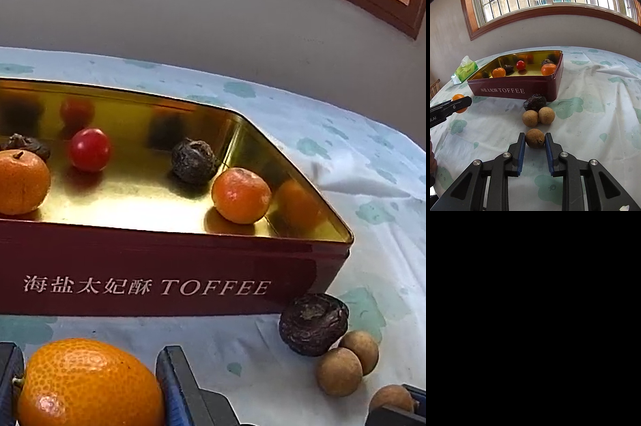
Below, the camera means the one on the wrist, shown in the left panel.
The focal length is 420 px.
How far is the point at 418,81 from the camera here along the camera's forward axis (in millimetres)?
991

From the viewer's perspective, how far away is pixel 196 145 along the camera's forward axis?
0.320 meters

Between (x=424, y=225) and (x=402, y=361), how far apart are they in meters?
0.264

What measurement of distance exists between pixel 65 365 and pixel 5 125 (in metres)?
0.247

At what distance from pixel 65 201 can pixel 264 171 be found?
149 mm

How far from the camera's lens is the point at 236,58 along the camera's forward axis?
0.764 metres

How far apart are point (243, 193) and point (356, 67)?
2.481 ft

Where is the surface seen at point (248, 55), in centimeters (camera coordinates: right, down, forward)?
(8.1, -29.9, 76.9)

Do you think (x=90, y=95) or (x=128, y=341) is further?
(x=90, y=95)

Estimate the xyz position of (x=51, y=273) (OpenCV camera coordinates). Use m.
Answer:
(-0.065, 0.024, 0.159)

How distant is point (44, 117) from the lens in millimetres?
292

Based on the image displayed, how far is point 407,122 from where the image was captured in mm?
1055

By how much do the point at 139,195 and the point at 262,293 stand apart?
0.378ft

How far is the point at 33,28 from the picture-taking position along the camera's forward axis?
1.918 ft

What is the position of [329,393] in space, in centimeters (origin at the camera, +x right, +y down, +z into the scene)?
(6.3, 8.5, 19.1)

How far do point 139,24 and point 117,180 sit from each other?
47.3 cm

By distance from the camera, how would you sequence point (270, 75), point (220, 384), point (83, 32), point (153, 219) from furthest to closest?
point (270, 75) > point (83, 32) > point (153, 219) > point (220, 384)

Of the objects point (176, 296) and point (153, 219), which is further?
point (153, 219)

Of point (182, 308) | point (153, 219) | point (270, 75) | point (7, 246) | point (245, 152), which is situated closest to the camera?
point (7, 246)

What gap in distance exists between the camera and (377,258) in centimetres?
33.4

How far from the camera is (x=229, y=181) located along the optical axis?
284mm

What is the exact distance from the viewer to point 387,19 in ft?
2.759

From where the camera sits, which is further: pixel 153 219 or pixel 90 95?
pixel 90 95
